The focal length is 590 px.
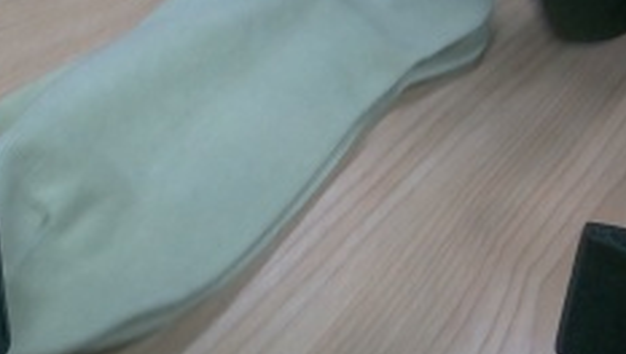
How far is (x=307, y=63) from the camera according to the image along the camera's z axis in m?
0.18

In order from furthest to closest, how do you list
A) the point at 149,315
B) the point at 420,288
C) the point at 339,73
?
the point at 339,73, the point at 420,288, the point at 149,315

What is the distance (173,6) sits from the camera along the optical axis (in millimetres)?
181

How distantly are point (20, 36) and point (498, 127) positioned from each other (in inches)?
5.89

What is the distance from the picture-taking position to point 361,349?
0.14 m

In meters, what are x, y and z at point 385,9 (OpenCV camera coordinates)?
(0.022, -0.054, 0.199)

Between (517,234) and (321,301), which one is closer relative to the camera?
(321,301)

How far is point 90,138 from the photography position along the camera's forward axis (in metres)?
0.14

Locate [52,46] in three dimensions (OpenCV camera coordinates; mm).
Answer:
(-80, -40, 173)

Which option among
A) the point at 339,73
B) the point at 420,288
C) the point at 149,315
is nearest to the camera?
the point at 149,315

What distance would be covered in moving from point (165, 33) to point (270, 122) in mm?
40

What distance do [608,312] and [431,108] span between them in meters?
0.11

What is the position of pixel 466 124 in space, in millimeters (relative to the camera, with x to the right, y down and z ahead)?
(45, -15, 187)

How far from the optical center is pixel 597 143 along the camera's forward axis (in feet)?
0.63

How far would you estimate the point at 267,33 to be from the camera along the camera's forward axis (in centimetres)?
18.2

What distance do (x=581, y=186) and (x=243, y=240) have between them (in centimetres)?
10.2

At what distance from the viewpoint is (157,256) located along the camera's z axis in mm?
140

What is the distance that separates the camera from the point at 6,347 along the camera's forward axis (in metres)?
0.08

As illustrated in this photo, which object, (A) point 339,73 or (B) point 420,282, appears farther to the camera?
(A) point 339,73

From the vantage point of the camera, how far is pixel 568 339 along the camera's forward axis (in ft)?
0.31

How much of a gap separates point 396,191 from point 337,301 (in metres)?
0.04

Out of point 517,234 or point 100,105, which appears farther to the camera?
point 517,234

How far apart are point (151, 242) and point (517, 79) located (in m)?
0.13
